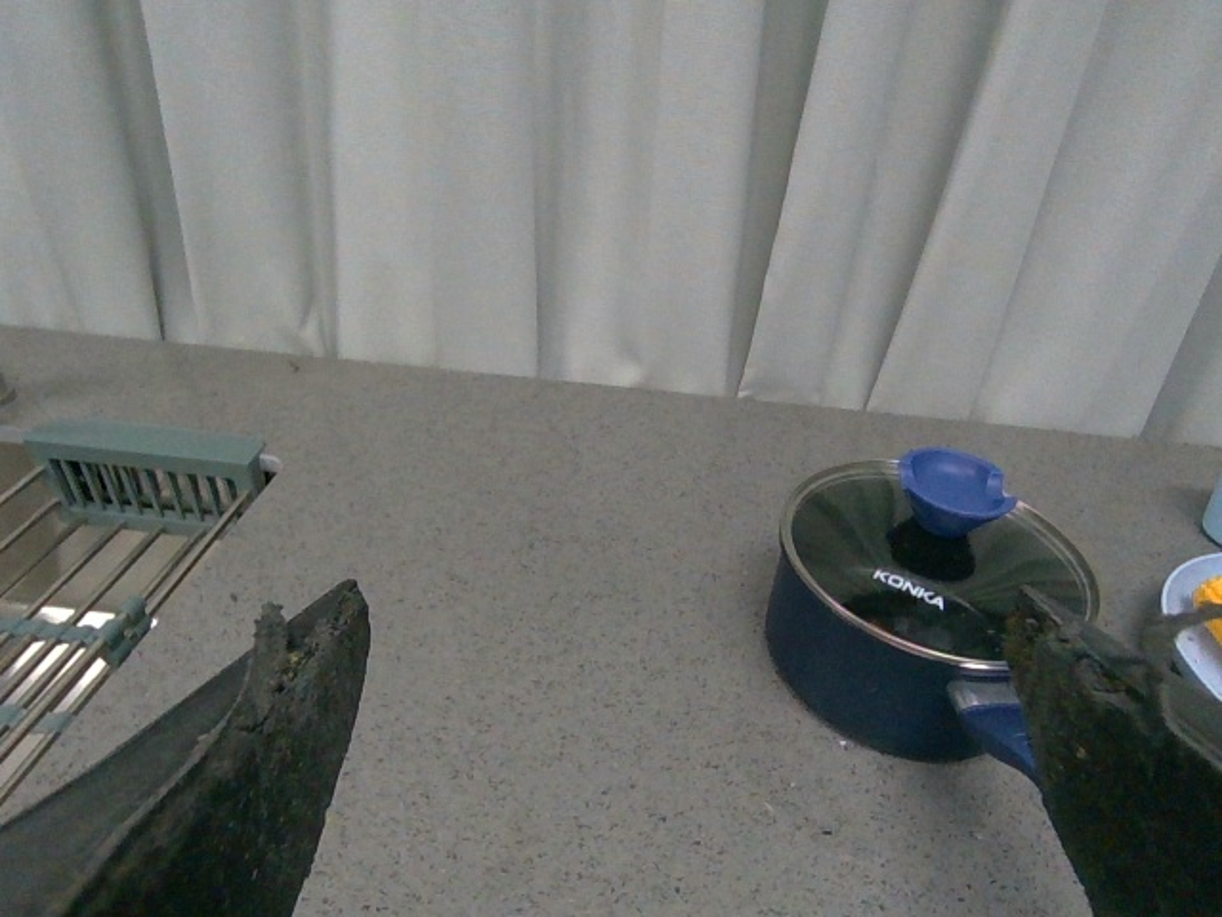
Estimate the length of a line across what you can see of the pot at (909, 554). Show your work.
Actual span: about 16.6 cm
Edge pixels: (908, 758), (957, 452)
Apparent span = sqrt((957 - 908)^2 + (758 - 452)^2) = 310 px
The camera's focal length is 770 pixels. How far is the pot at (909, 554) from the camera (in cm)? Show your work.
Distance = focal length * actual span / apparent span = 770 * 16.6 / 310 = 41.2 cm
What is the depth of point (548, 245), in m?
0.69
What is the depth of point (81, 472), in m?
0.63
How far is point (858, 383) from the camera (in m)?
0.73
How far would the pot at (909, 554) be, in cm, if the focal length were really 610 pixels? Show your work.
Distance = focal length * actual span / apparent span = 610 * 16.6 / 310 = 32.7 cm
